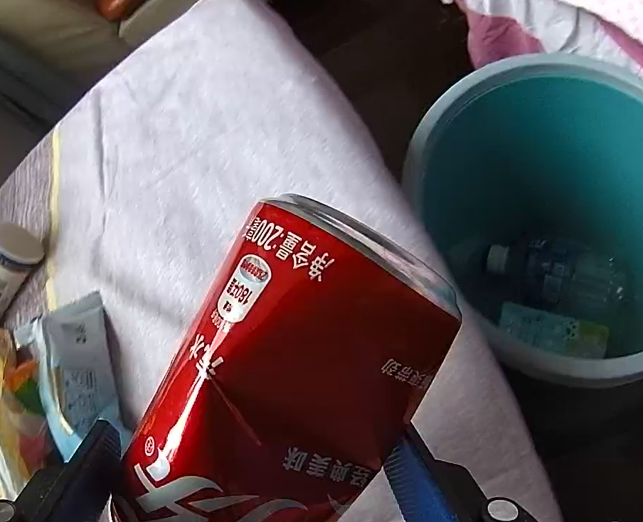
**Question:** Length of the straight line joining the spot at [107, 189] and the dented red cola can at [281, 410]? Use inches. Just the number.
**Answer:** 12

**Question:** What's the straight distance from the teal trash bin at [572, 154] over to the blue packet at [78, 353]? Use inches. Just the number.
**Answer:** 17

**Question:** At what distance from the camera does the dented red cola can at [281, 410] appear? Use inches. Just the number.
**Answer:** 3

**Question:** How far from the spot at [123, 355] is the spot at [309, 451]? Use inches. Just the number.
**Answer:** 8

**Question:** Is the teal trash bin at [572, 154] out past 8 in from the camera? (Y/N)
**Answer:** Y.

**Question:** Depth reading at the blue packet at [78, 353]? Use inches. Just the number.
**Answer:** 9

